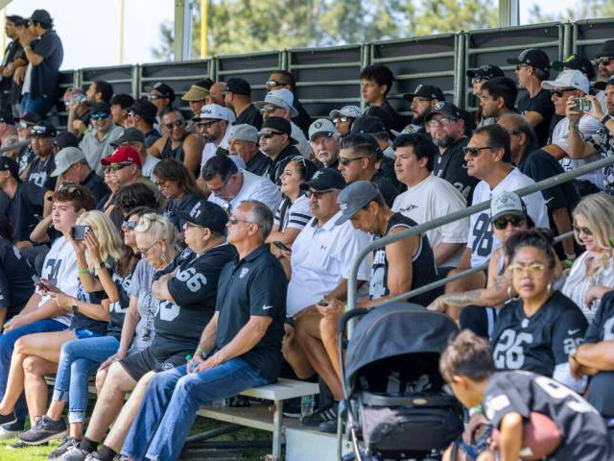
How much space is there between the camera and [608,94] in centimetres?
1663

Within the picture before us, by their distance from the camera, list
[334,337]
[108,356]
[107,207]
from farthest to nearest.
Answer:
[107,207], [108,356], [334,337]

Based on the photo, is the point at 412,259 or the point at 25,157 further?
the point at 25,157

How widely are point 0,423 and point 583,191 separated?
4924 mm

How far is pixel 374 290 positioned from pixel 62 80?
59.3ft

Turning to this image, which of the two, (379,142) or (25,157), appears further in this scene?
(25,157)

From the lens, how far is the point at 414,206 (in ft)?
53.2

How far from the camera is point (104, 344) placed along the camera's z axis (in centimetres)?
1707

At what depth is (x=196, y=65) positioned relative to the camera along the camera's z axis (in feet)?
95.3

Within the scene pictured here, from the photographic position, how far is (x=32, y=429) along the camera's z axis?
56.3 ft

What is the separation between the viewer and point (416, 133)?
16714 millimetres

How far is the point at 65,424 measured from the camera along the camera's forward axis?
1793 cm

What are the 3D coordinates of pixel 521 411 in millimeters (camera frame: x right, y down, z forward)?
(857, 723, 9214)

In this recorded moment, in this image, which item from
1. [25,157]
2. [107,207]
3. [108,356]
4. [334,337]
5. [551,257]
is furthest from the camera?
[25,157]

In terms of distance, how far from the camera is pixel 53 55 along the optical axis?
99.3ft

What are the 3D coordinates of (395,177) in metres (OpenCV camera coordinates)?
(0.72, -0.43, 18.71)

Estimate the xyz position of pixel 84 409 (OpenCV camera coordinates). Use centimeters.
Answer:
(-161, 130, 1676)

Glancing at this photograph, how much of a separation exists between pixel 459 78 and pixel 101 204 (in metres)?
3.97

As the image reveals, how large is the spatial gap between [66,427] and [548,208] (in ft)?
13.8

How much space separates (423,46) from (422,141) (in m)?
7.69

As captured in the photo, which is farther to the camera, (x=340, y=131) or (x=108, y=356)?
(x=340, y=131)

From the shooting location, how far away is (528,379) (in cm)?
948

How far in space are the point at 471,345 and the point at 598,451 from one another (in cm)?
75
